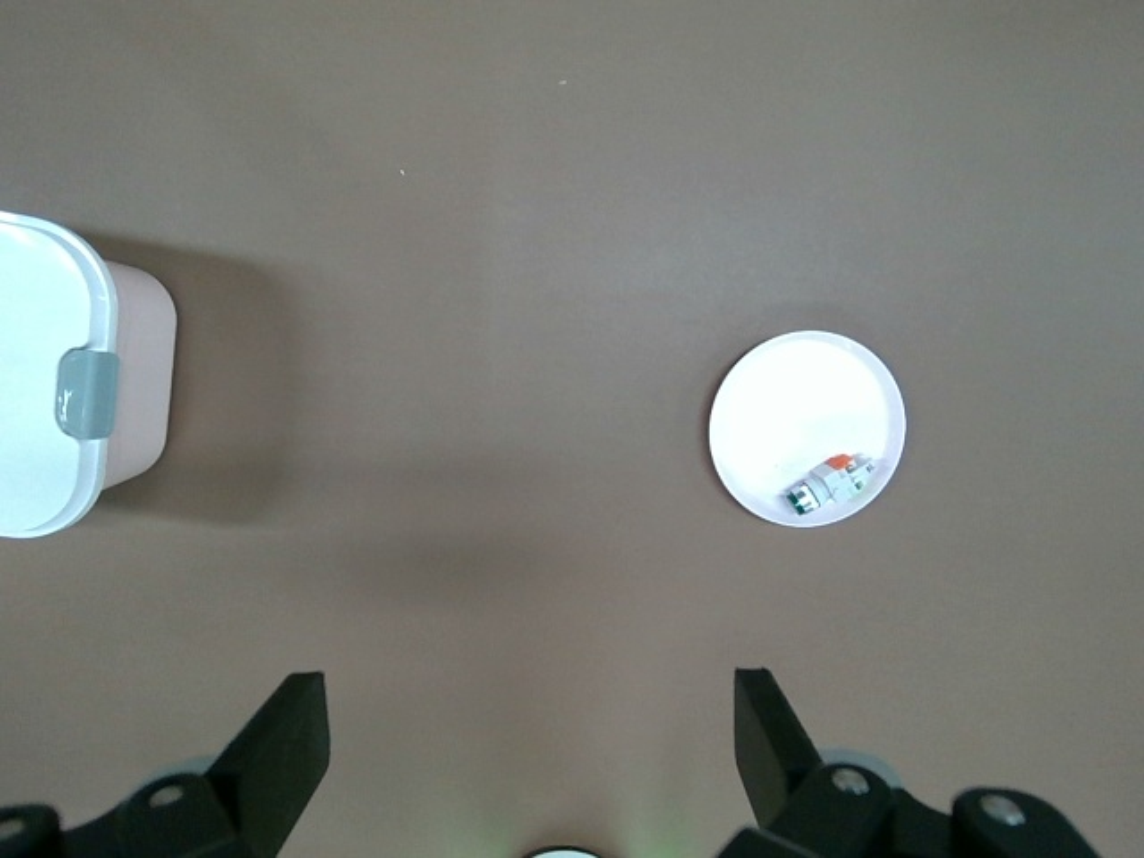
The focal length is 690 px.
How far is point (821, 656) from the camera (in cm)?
68.9
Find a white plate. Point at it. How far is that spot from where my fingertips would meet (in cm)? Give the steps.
Where the fingertips would meet: pixel (530, 683), depth ≈ 16.4 cm
White plate: pixel (808, 397), depth ≈ 65.2 cm
Forward = object depth − fingertip depth = 65.2 − 16.4 = 48.8 cm
Right of the fingertips ≈ 23.0 cm
Down from the fingertips ≈ -9.2 cm
Distance = √(forward² + right² + down²) = √(48.8² + 23.0² + (-9.2)²) = 54.7 cm
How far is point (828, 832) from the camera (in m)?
0.093
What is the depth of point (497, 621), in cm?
68.5
